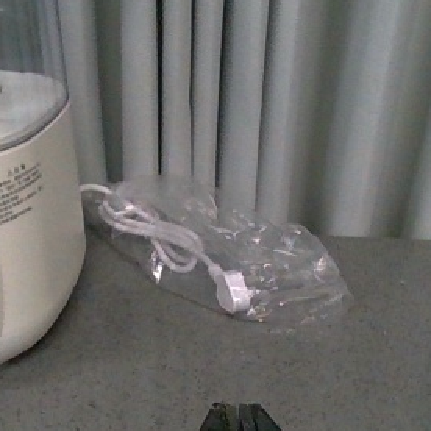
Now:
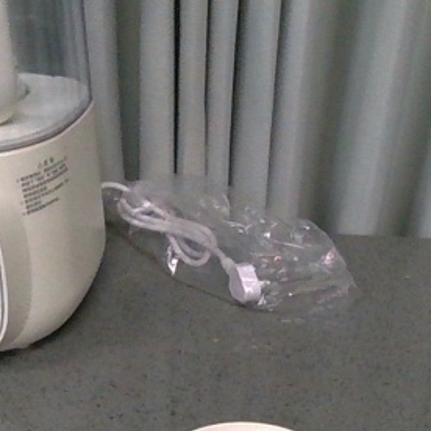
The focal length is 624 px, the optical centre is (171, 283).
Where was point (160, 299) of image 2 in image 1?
[144, 308]
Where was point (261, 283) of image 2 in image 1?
[250, 292]
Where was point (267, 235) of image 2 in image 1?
[256, 240]
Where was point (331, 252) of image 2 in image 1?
[324, 258]
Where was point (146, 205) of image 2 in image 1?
[128, 208]
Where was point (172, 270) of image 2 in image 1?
[157, 278]
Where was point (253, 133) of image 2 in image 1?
[241, 132]
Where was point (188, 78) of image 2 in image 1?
[172, 74]
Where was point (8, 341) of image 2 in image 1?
out of view
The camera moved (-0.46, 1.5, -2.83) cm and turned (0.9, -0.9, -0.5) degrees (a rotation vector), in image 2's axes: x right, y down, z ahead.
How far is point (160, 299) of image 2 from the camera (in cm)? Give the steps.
Same point in image 1: (144, 308)
Lens distortion: small
With the camera's turn undone = (144, 308) rotated by (-0.9, 0.9, 0.5) degrees = (154, 318)
Shift in y = 318 − 299 = 19 px
Pixels from centre = 318 − 283 = 35 px
Depth = (focal length × move down − pixels from centre × move ahead) / shift = (624 × 1.5 − 35 × (-2.83)) / 19 = (936 − (-99.05)) / 19 = 1035.05 / 19 = 54.5 cm
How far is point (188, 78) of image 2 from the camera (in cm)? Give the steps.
Same point in image 1: (172, 74)
Lens distortion: small
With the camera's turn undone = (172, 74) rotated by (-0.9, 0.9, 0.5) degrees = (184, 85)
Shift in y = 85 − 78 = 7 px, too small to triangulate
Depth by eye ≈ 59.0 cm
